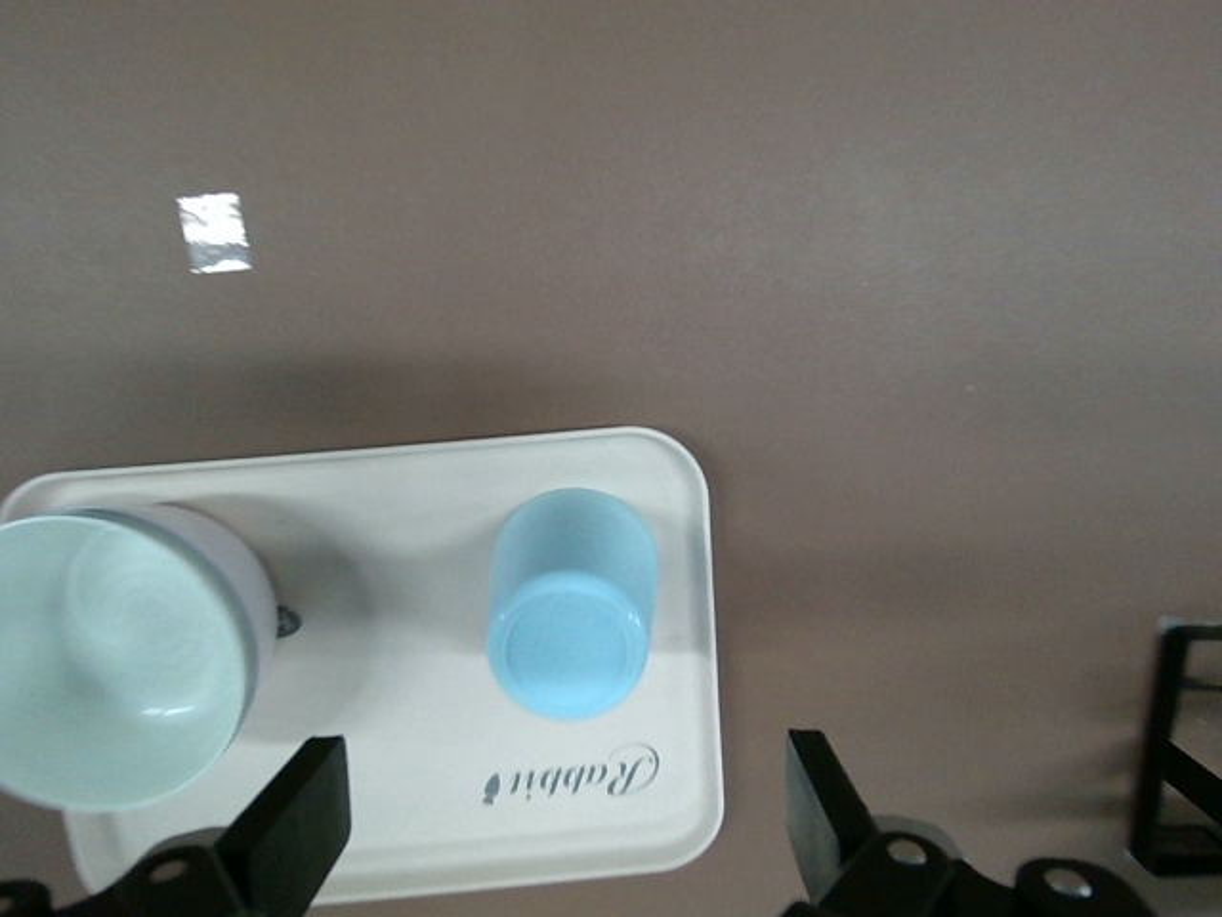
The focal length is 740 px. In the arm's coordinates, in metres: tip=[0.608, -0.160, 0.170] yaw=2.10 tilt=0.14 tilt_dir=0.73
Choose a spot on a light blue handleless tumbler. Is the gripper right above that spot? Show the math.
Light blue handleless tumbler: pixel (571, 606)
Going straight down, the gripper lands at: (578, 592)
Error right in the image ≈ -0.003 m
Error up in the image ≈ -0.005 m
Image right, in the arm's axes = (cos(yaw), sin(yaw)) = (cos(2.10), sin(2.10)) = (-0.505, 0.863)
Image up, in the arm's axes = (-sin(yaw), cos(yaw)) = (-0.863, -0.505)
Move = error right * image right + error up * image up = -0.003 * (-0.505, 0.863) + (-0.005) * (-0.863, -0.505) = (0.006, 0.000) m
Target = tip + move = (0.608, -0.160) + (0.006, 0.000) = (0.614, -0.160) m
Distance to move = sqrt(0.006^2 + 0.000^2) = 0.006 m
Lined up (within 0.02 m)? 0.006 < 0.02, so yes
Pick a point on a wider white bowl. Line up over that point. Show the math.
Wider white bowl: pixel (107, 658)
Going straight down, the gripper lands at: (578, 592)
Error right in the image ≈ -0.210 m
Error up in the image ≈ -0.052 m
Image right, in the arm's axes = (cos(yaw), sin(yaw)) = (cos(2.10), sin(2.10)) = (-0.505, 0.863)
Image up, in the arm's axes = (-sin(yaw), cos(yaw)) = (-0.863, -0.505)
Move = error right * image right + error up * image up = -0.210 * (-0.505, 0.863) + (-0.052) * (-0.863, -0.505) = (0.151, -0.155) m
Target = tip + move = (0.608, -0.160) + (0.151, -0.155) = (0.759, -0.315) m
Distance to move = sqrt(0.151^2 + (-0.155)^2) = 0.216 m
Lined up to begin with (within 0.02 m)? 0.216 >= 0.02, so no
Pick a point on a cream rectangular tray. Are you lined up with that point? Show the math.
Cream rectangular tray: pixel (440, 480)
Going straight down, the gripper lands at: (578, 592)
Error right in the image ≈ -0.062 m
Error up in the image ≈ 0.020 m
Image right, in the arm's axes = (cos(yaw), sin(yaw)) = (cos(2.10), sin(2.10)) = (-0.505, 0.863)
Image up, in the arm's axes = (-sin(yaw), cos(yaw)) = (-0.863, -0.505)
Move = error right * image right + error up * image up = -0.062 * (-0.505, 0.863) + 0.020 * (-0.863, -0.505) = (0.014, -0.064) m
Target = tip + move = (0.608, -0.160) + (0.014, -0.064) = (0.622, -0.224) m
Distance to move = sqrt(0.014^2 + (-0.064)^2) = 0.066 m
Lined up (within 0.02 m)? 0.066 >= 0.02, so no
